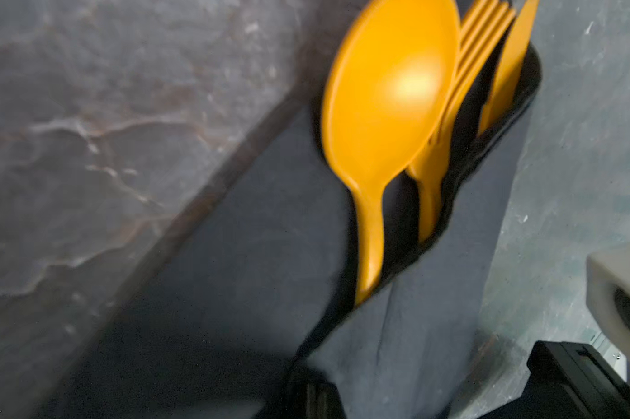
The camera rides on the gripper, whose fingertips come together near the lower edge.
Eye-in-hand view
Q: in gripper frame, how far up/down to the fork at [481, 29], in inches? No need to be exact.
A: Up by 4 in
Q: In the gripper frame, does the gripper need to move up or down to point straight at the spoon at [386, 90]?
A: Up
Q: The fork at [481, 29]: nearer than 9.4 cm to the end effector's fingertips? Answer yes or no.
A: No
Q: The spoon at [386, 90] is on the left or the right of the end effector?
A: Right
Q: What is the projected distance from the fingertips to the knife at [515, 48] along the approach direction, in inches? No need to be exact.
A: About 2 in
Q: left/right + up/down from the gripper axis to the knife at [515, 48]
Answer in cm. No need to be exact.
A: Right by 7 cm, then up by 9 cm
